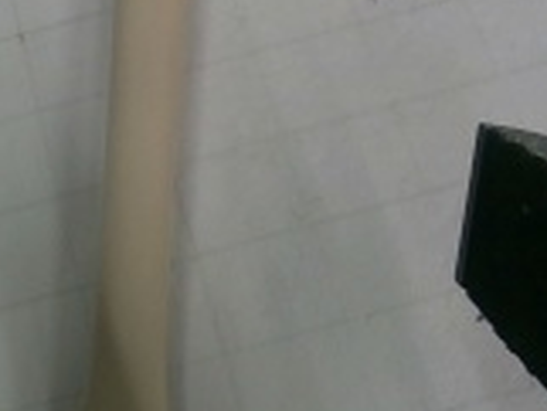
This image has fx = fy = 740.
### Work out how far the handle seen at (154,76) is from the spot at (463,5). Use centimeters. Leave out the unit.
6.7

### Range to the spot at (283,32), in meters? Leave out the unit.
0.160

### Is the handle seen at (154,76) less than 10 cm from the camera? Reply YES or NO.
NO

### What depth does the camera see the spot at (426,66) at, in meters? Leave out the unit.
0.161

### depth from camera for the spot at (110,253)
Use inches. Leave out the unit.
5.7

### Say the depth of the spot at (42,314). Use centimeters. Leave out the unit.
14.1

